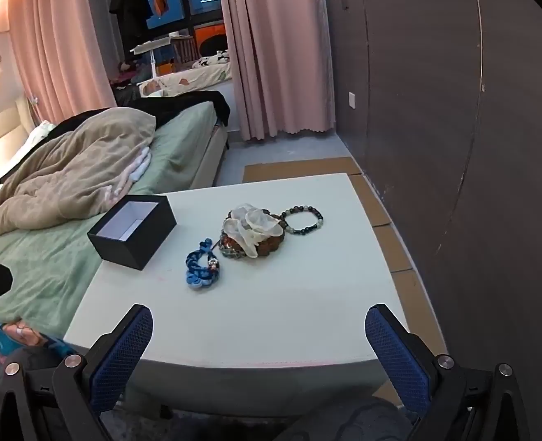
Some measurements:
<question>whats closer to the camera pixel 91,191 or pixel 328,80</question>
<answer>Pixel 91,191, it seems.</answer>
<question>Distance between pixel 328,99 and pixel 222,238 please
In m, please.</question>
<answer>1.650 metres or so.</answer>
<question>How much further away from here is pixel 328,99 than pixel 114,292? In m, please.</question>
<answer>Something like 1.348 metres.</answer>
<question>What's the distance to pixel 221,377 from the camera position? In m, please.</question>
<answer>The camera is 0.238 metres from pixel 221,377.</answer>
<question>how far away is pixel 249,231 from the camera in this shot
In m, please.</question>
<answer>The depth is 0.330 metres.</answer>
